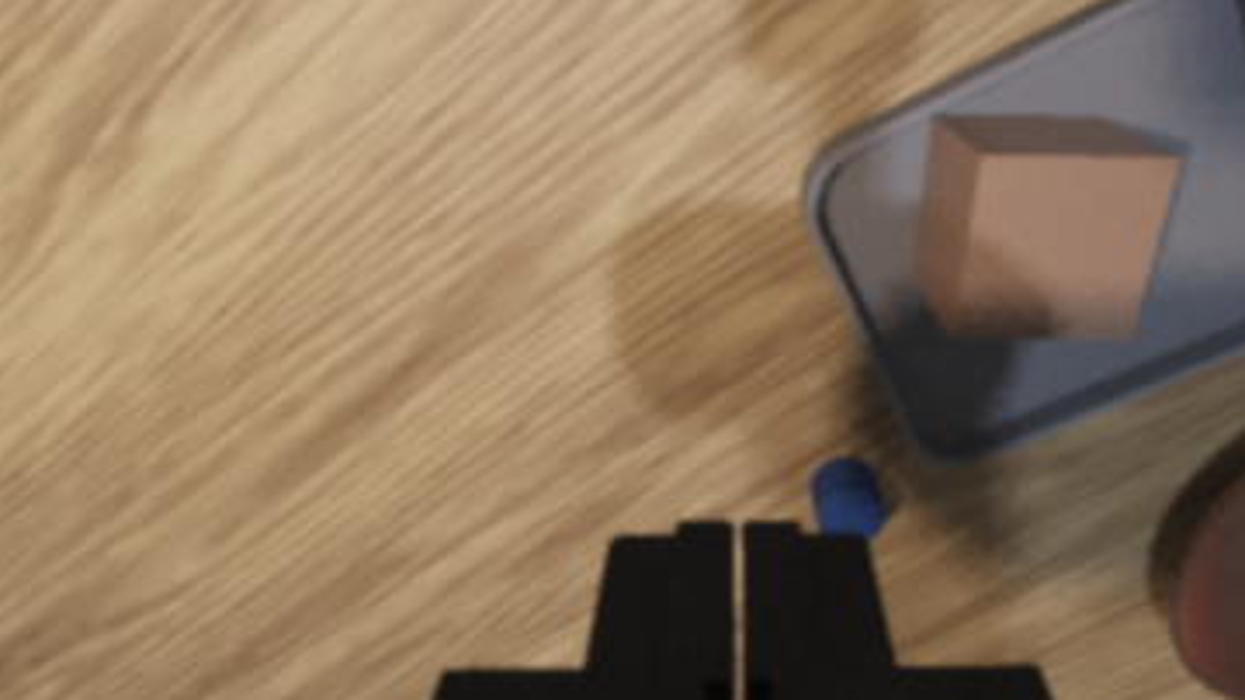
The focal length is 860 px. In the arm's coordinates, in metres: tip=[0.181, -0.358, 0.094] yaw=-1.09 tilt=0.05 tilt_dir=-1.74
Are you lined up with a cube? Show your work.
Cube: at (1038, 226)
Going straight down, the gripper lands at: (710, 190)
Offset right in the image ≈ 0.081 m
Offset up in the image ≈ 0.003 m
Image right, in the arm's axes = (cos(yaw), sin(yaw)) = (cos(-1.09), sin(-1.09)) = (0.462, -0.887)
Image up, in the arm's axes = (-sin(yaw), cos(yaw)) = (0.887, 0.462)
Move = offset right × image right + offset up × image up = 0.081 × (0.462, -0.887) + 0.003 × (0.887, 0.462) = (0.040, -0.070) m
Goal = tip + move = (0.181, -0.358) + (0.040, -0.070) = (0.221, -0.428) m
Length of the move = √(0.040² + (-0.070)²) = 0.081 m
Lined up (within 0.02 m)? 0.081 ≥ 0.02, so no
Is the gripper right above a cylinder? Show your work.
Cylinder: at (847, 497)
Going straight down, the gripper lands at: (710, 190)
Offset right in the image ≈ 0.043 m
Offset up in the image ≈ -0.099 m
Image right, in the arm's axes = (cos(yaw), sin(yaw)) = (cos(-1.09), sin(-1.09)) = (0.462, -0.887)
Image up, in the arm's axes = (-sin(yaw), cos(yaw)) = (0.887, 0.462)
Move = offset right × image right + offset up × image up = 0.043 × (0.462, -0.887) + (-0.099) × (0.887, 0.462) = (-0.068, -0.084) m
Goal = tip + move = (0.181, -0.358) + (-0.068, -0.084) = (0.113, -0.442) m
Length of the move = √((-0.068)² + (-0.084)²) = 0.108 m
Lined up (within 0.02 m)? 0.108 ≥ 0.02, so no
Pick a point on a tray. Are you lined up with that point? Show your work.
Tray: at (1212, 240)
Going straight down, the gripper lands at: (710, 190)
Offset right in the image ≈ 0.157 m
Offset up in the image ≈ -0.020 m
Image right, in the arm's axes = (cos(yaw), sin(yaw)) = (cos(-1.09), sin(-1.09)) = (0.462, -0.887)
Image up, in the arm's axes = (-sin(yaw), cos(yaw)) = (0.887, 0.462)
Move = offset right × image right + offset up × image up = 0.157 × (0.462, -0.887) + (-0.020) × (0.887, 0.462) = (0.055, -0.148) m
Goal = tip + move = (0.181, -0.358) + (0.055, -0.148) = (0.236, -0.506) m
Length of the move = √(0.055² + (-0.148)²) = 0.158 m
Lined up (within 0.02 m)? 0.158 ≥ 0.02, so no
